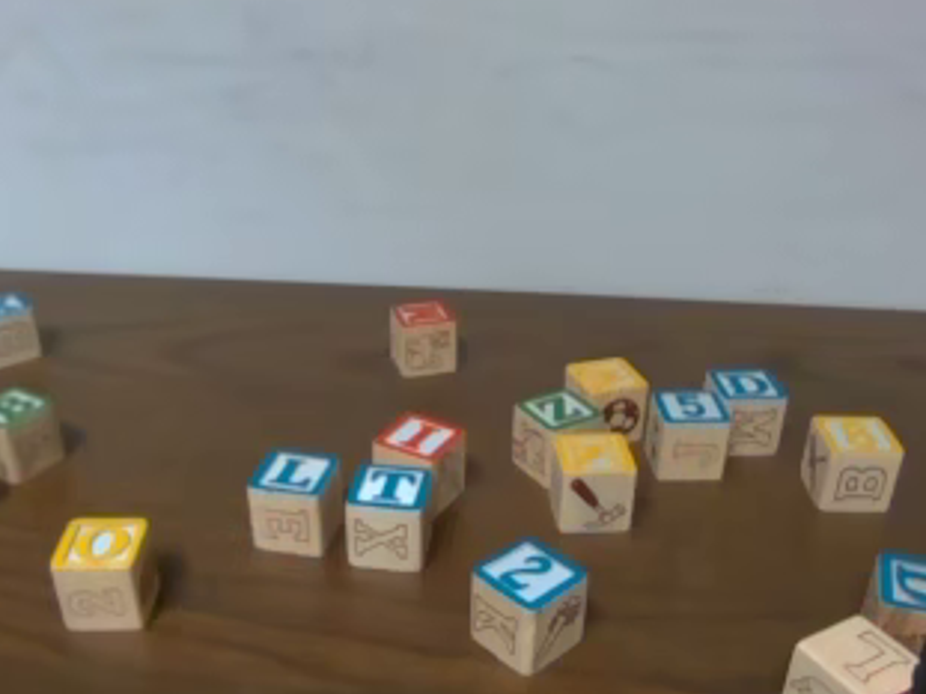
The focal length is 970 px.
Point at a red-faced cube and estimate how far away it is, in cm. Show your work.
Position in the image: (415, 442)
Edge pixels: (395, 423), (462, 487)
Size in pixels = √((462 - 395)² + (487 - 423)²) = 93 px
Actual size ≈ 4.0 cm
Depth = focal length × actual size / size in pixels = 970 × 4.0 / 93 = 41.7 cm
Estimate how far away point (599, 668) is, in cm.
33.7
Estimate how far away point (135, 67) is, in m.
0.581
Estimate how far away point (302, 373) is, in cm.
52.8
